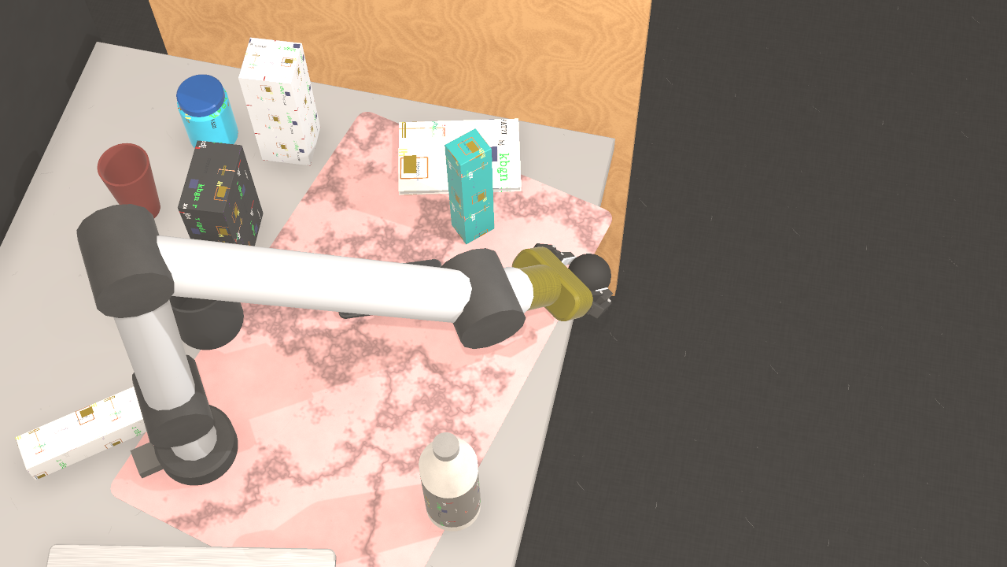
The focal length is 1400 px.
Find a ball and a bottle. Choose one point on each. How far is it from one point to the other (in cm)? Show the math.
Ball: pixel (592, 271), depth ≈ 174.8 cm
Bottle: pixel (450, 482), depth ≈ 158.9 cm
Difference in the image plane ≈ 29.6 cm
Depth difference = 174.8 − 158.9 = 15.9 cm
Straight-line distance = √(difference in the image plane² + depth difference²) = √(29.6² + 15.9²) = 33.6 cm
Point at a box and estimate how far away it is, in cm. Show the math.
Location: (81, 434)
Edge pixels: (73, 413), (91, 455)
Span in the image = √((91 − 73)² + (455 − 413)²) = 46 px
Real span ≈ 5.8 cm
Depth = focal length × real span ÷ span in the image = 1400 × 5.8 ÷ 46 = 176.5 cm
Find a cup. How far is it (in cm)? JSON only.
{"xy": [129, 176], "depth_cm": 191.8}
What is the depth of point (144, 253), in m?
1.33
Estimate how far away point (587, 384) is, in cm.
270.9
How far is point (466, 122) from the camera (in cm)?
199.8
